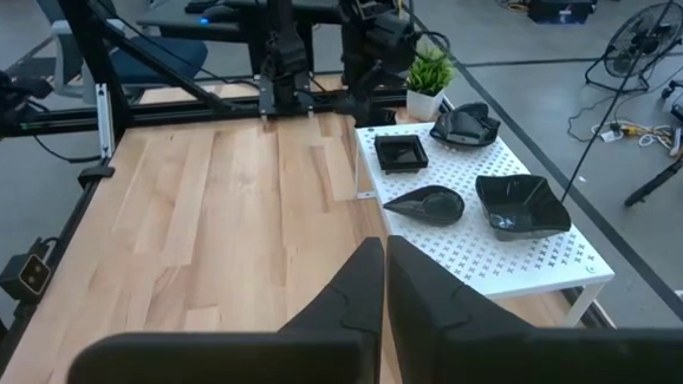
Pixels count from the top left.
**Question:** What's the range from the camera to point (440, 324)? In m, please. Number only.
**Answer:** 0.06

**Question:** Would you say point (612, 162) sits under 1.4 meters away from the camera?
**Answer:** No.

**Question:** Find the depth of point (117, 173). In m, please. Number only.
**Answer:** 0.73

